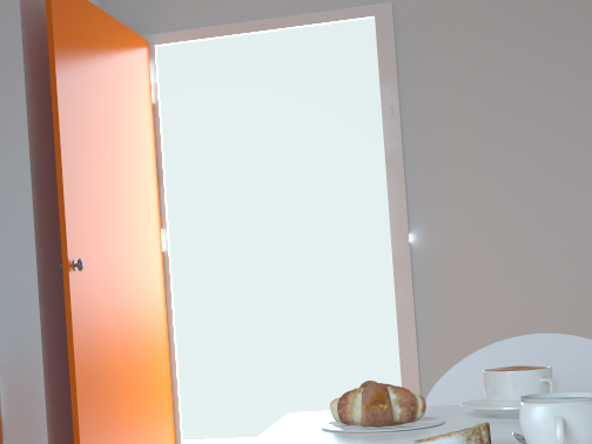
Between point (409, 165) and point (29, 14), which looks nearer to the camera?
point (29, 14)

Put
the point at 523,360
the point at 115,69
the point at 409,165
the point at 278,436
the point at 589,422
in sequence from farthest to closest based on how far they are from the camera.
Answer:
1. the point at 409,165
2. the point at 115,69
3. the point at 523,360
4. the point at 278,436
5. the point at 589,422

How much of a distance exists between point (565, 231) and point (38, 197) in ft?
6.19

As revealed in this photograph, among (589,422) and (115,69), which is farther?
(115,69)

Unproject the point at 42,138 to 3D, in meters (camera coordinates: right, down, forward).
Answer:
(-0.82, -0.27, 3.32)

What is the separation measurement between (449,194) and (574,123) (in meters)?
0.50

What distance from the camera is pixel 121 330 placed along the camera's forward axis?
3.50 metres

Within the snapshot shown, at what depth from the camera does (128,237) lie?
3653 mm

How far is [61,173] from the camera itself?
3154mm

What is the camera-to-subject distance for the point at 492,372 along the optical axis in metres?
1.47

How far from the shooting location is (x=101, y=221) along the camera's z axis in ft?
11.2

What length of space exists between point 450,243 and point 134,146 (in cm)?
121

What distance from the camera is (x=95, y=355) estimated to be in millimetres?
3266

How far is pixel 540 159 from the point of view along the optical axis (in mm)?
3901

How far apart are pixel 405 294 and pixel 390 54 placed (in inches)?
35.0

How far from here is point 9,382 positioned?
3.14 meters

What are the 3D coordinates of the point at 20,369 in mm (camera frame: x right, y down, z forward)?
(-852, 455, 3140)

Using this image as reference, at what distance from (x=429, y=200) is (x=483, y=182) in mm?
201

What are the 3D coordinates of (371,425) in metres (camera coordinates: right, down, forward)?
(0.10, 0.28, 1.41)

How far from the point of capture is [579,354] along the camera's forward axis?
1.81 meters

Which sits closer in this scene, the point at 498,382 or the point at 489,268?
the point at 498,382

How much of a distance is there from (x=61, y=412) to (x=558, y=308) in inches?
71.4

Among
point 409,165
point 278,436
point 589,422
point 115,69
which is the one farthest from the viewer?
point 409,165
